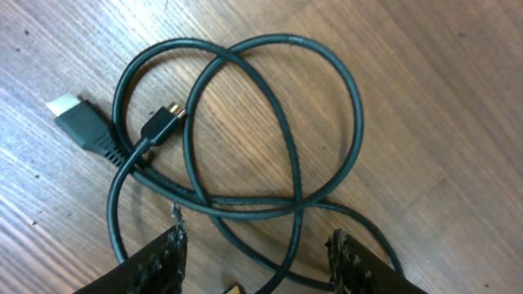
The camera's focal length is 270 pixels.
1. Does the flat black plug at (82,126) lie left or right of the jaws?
left
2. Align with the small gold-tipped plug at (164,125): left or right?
left
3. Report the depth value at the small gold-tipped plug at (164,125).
0.148 m
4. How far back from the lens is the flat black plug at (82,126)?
0.145 m
